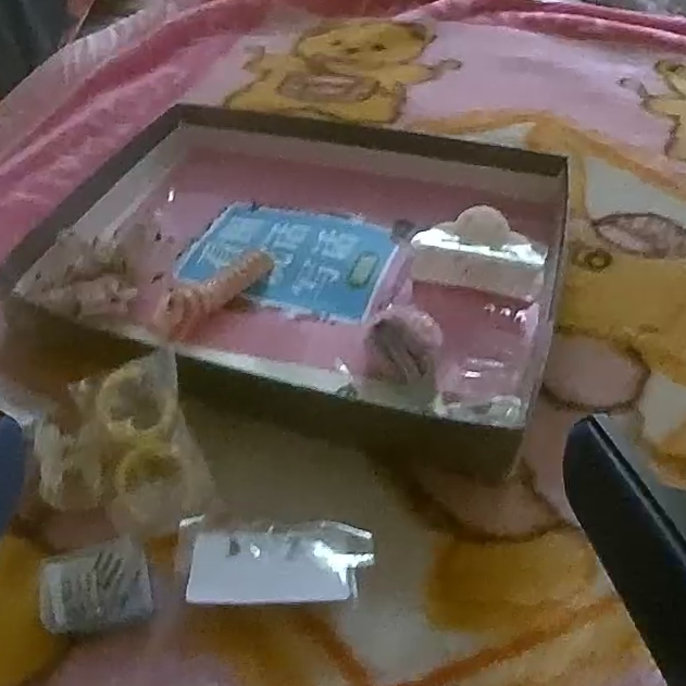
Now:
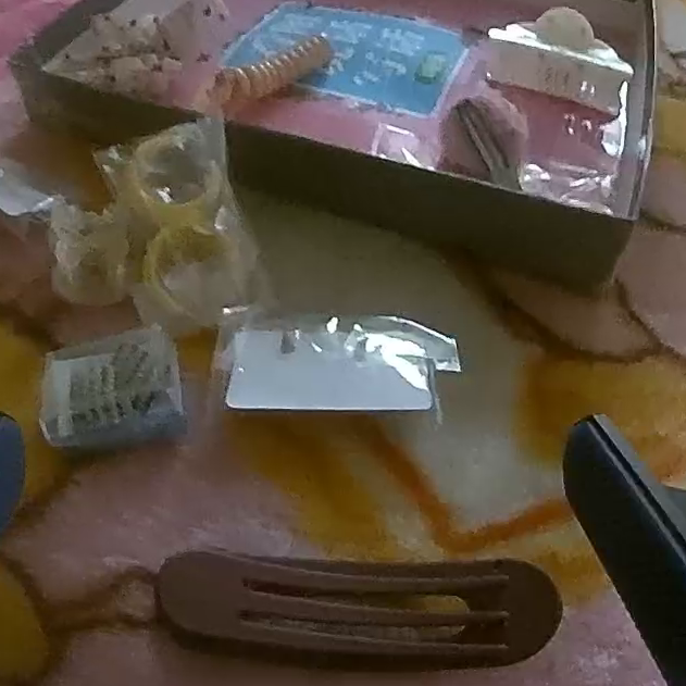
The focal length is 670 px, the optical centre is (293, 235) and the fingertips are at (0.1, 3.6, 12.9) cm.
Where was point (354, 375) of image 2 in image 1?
[287, 573]
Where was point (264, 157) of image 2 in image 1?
[211, 380]
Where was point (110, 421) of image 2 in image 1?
[95, 613]
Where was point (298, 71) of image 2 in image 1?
[242, 285]
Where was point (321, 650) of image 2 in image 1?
out of view
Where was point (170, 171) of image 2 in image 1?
[130, 403]
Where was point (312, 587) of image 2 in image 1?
out of view
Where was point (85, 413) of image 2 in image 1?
[75, 607]
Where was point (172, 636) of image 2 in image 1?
out of view
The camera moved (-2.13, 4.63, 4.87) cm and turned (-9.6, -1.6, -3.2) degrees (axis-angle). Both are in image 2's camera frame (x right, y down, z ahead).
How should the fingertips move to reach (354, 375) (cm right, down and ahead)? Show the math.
In image 1: (287, 573)
Lens distortion: too large to triangulate
Depth by eye ≈ 21.0 cm
Right of the camera = (x - centre x) * depth / focal length = (354 - 293) * 21.0 / 670 = 1.9 cm
Down from the camera = (y - centre y) * depth / focal length = (375 - 235) * 21.0 / 670 = 4.4 cm
Offset = (right, down, depth) - fingertips = (1.9, 4.4, 21.0) - (0.1, 3.6, 12.9) = (1.8, 0.8, 8.1) cm
Between the fingers? no
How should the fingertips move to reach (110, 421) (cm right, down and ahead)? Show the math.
In image 1: (95, 613)
Lens distortion: too large to triangulate
Depth by eye ≈ 19.6 cm
Right of the camera ≈ -5.7 cm
Down from the camera ≈ 5.7 cm
Offset = (right, down, depth) - fingertips = (-5.7, 5.7, 19.6) - (0.1, 3.6, 12.9) = (-5.8, 2.1, 6.7) cm
Between the fingers? no
